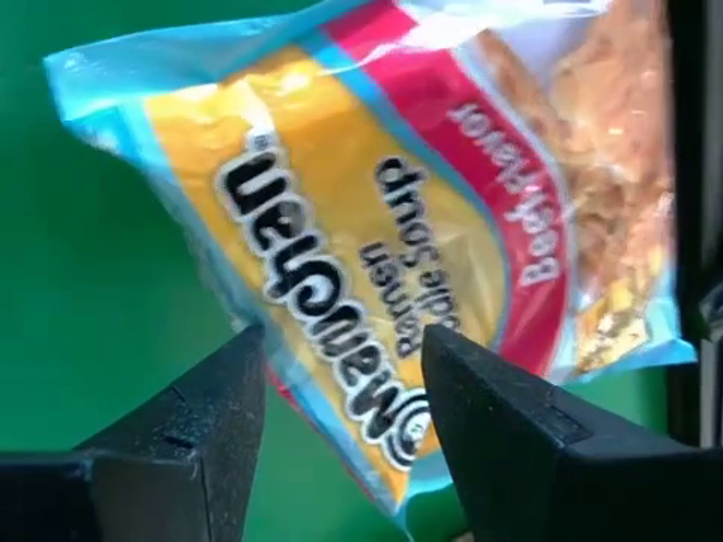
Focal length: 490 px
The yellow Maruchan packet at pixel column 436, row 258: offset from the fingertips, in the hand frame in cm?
1.8 cm right, 2.1 cm up and 0.6 cm forward.
